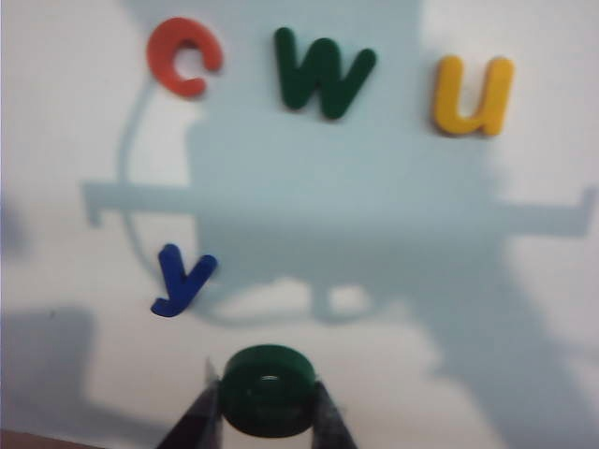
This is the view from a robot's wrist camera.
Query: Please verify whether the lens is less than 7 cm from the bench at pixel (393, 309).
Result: No
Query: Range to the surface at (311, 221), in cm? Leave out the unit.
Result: 16.1
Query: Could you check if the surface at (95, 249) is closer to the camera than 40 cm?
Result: Yes
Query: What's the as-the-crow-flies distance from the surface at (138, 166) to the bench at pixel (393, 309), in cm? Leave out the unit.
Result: 11.3
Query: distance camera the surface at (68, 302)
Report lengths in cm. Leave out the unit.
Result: 18.8
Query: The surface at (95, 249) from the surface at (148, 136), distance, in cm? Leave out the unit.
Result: 5.6
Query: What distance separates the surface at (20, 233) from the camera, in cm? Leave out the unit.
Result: 17.7
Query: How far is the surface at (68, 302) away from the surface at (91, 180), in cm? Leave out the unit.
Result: 6.1
